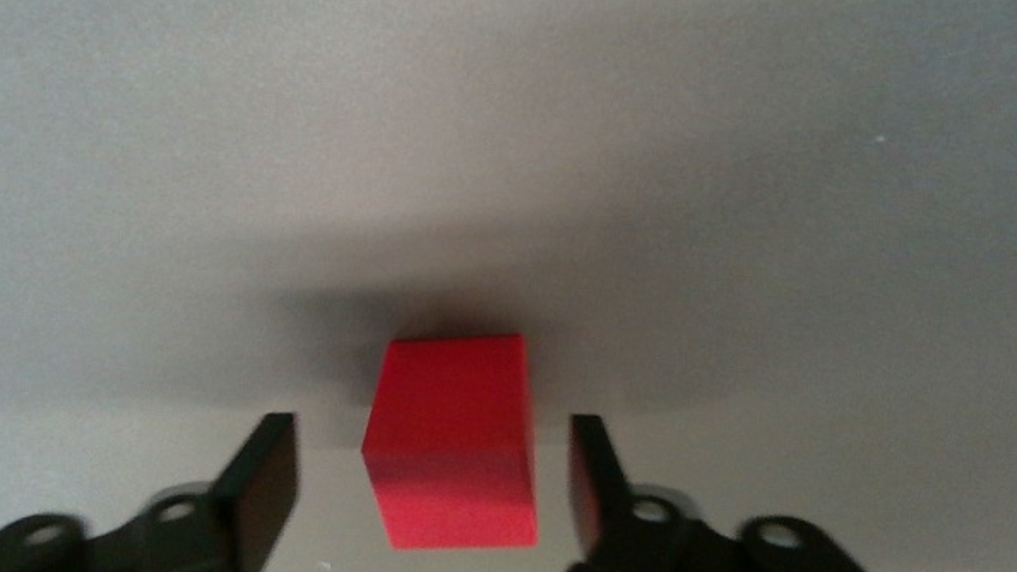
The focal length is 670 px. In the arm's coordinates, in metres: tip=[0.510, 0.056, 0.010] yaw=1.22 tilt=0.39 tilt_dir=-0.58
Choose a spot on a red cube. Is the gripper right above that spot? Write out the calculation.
Red cube: at (454, 440)
Spot straight below the gripper: (432, 472)
Gap right in the image ~ 0.009 m
Gap up in the image ~ 0.028 m
Image right, in the arm's axes = (cos(yaw), sin(yaw)) = (cos(1.22), sin(1.22)) = (0.344, 0.939)
Image up, in the arm's axes = (-sin(yaw), cos(yaw)) = (-0.939, 0.344)
Move = gap right * image right + gap up * image up = 0.009 * (0.344, 0.939) + 0.028 * (-0.939, 0.344) = (-0.023, 0.018) m
Target = tip + move = (0.510, 0.056) + (-0.023, 0.018) = (0.487, 0.074) m
Length of the move = sqrt((-0.023)**2 + 0.018**2) = 0.029 m
Lined up (within 0.02 m)? 0.029 >= 0.02, so no
